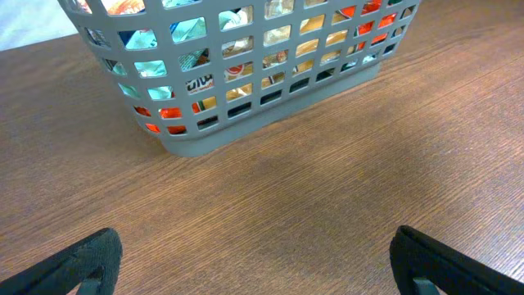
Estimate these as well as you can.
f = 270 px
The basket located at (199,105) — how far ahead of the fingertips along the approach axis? 154 mm.
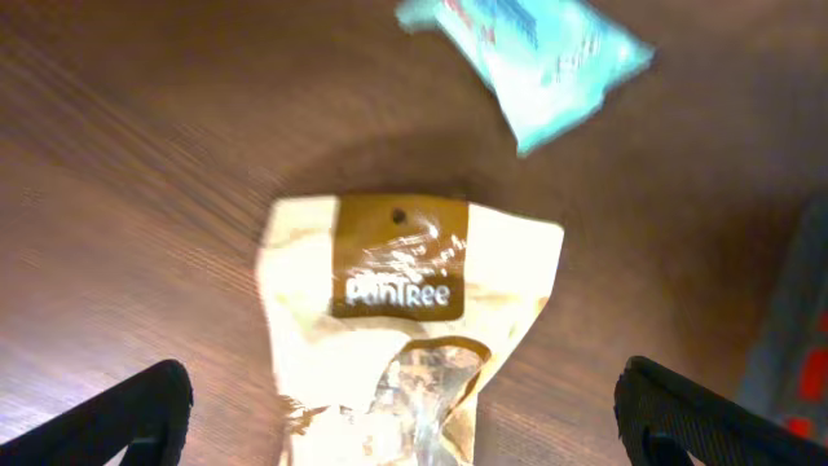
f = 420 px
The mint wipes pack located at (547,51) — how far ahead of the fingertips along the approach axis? 181 mm.
